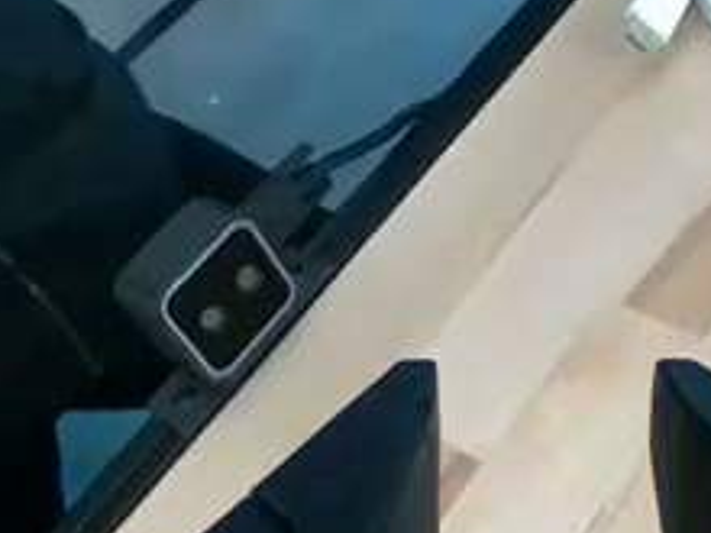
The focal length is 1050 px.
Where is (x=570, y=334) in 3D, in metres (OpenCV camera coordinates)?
(0.070, 0.022, 0.337)

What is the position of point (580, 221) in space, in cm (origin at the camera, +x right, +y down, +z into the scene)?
(8.0, -1.6, 36.6)

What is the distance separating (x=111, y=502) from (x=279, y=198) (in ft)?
0.380

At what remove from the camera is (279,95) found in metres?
1.829

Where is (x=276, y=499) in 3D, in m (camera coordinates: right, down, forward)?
(-0.005, 0.016, 0.076)

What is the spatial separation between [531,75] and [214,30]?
66.80 inches

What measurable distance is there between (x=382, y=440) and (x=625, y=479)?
0.232 metres

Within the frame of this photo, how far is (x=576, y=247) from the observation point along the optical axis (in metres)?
0.359

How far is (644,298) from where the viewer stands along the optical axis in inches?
13.23

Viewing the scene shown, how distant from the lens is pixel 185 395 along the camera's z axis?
372 mm

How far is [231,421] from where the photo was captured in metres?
0.364

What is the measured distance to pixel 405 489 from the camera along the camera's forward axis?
0.079 metres

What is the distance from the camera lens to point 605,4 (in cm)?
43.5

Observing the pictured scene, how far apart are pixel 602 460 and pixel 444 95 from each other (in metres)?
0.182

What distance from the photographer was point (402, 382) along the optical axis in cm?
9.9

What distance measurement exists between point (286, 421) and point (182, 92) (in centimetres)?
165.2

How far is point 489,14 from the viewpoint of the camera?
176.1 cm
